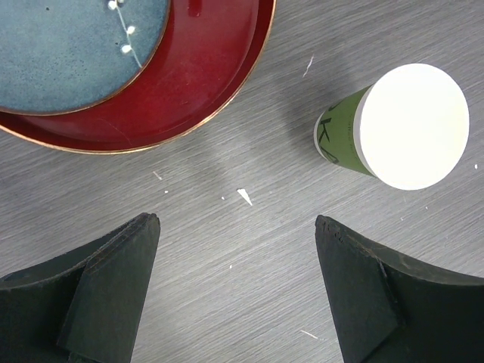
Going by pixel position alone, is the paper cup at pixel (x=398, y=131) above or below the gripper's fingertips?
Above.
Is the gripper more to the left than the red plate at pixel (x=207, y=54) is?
No.
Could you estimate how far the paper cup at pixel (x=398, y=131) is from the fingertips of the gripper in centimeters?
13.8 centimeters.
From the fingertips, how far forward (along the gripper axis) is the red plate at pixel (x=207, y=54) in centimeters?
18.8 centimeters.
